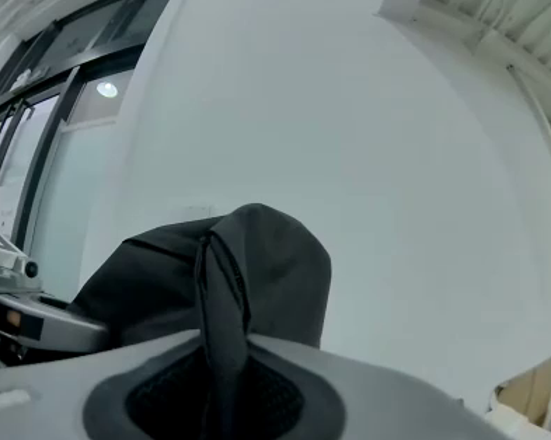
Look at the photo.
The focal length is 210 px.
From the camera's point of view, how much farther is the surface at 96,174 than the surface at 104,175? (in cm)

33.0cm

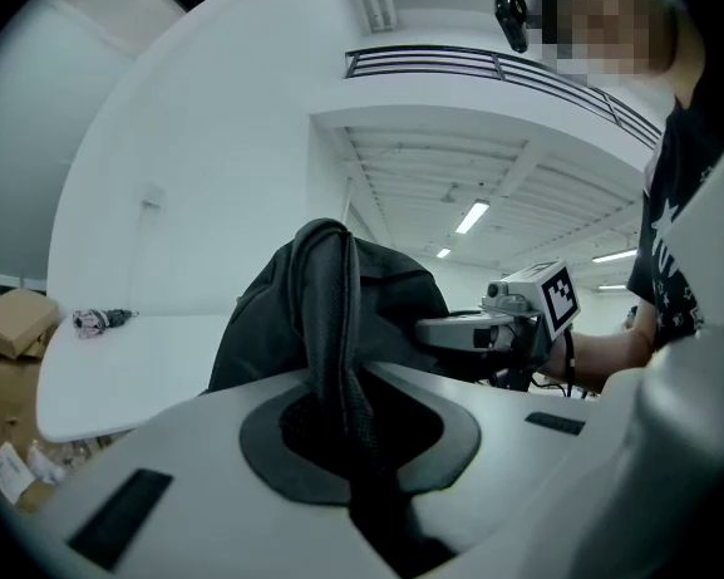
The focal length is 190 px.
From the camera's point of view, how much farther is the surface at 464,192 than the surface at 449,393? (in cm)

233.2cm

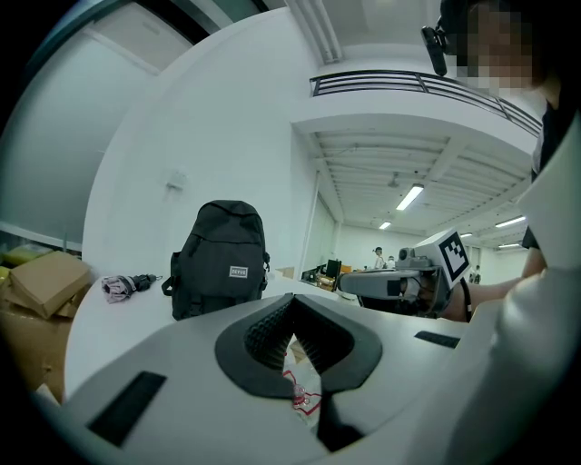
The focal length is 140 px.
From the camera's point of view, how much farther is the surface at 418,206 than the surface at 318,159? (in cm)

71.0cm

